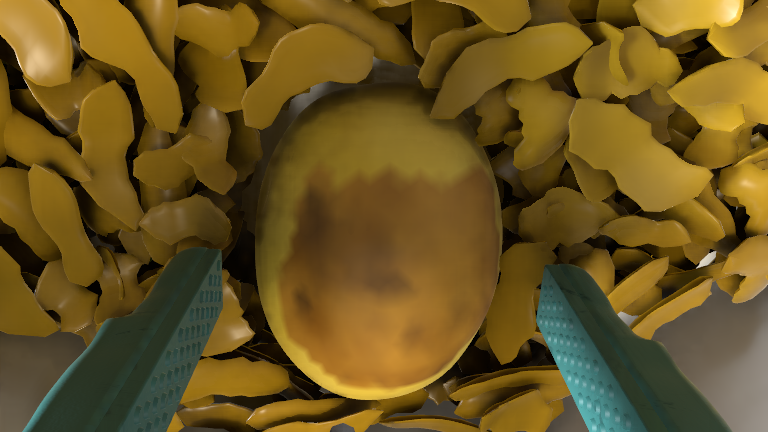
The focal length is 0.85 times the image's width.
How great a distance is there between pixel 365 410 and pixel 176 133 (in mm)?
99

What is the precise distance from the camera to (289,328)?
182 mm

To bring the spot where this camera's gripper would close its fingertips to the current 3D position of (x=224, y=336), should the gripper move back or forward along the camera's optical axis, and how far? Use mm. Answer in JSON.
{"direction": "forward", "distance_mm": 20}

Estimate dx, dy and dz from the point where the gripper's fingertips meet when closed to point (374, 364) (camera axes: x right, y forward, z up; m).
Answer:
(-0.002, 0.013, -0.023)

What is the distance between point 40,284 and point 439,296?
11.1 centimetres

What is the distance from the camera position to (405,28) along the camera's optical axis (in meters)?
0.17

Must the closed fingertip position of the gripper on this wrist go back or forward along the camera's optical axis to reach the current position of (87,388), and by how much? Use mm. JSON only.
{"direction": "back", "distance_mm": 63}

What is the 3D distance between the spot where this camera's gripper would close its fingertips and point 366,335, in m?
0.02

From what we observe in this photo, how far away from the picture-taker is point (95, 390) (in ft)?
0.34

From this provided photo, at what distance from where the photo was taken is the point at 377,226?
162 millimetres

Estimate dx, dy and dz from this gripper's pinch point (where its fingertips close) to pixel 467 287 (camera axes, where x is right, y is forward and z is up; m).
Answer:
(0.023, 0.006, -0.001)

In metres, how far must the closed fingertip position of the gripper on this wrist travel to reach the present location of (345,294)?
0.01

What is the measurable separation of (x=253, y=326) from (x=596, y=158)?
0.12 meters

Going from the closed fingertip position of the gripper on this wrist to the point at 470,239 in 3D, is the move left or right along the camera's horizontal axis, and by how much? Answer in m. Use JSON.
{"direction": "right", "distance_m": 0.023}

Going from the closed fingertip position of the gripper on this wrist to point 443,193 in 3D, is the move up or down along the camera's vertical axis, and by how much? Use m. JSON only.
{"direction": "up", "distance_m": 0.024}

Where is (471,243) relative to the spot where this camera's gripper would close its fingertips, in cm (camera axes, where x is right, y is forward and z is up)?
(2.3, 0.2, 1.1)

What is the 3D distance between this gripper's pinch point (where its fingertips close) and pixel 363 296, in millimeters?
6

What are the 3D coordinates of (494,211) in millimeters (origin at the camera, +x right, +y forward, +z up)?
(30, 176, 1)

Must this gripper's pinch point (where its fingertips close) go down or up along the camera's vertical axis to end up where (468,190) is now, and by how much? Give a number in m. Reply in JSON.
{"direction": "up", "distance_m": 0.024}

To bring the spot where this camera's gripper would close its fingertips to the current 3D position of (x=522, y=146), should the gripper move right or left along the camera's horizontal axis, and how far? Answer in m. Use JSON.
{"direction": "right", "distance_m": 0.036}
